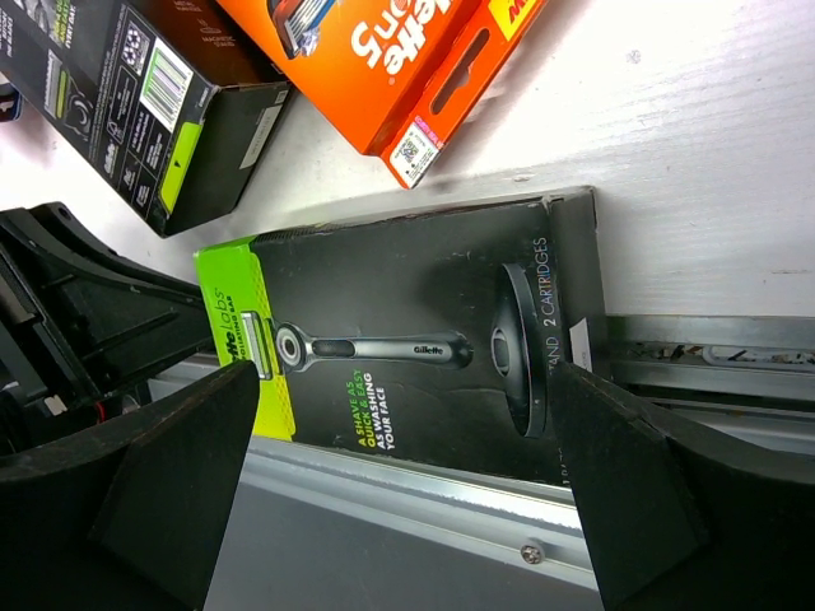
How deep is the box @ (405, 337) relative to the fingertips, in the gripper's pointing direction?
0.028 meters.
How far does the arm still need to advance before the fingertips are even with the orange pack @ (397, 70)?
0.114 meters.
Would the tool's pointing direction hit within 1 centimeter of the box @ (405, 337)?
No.
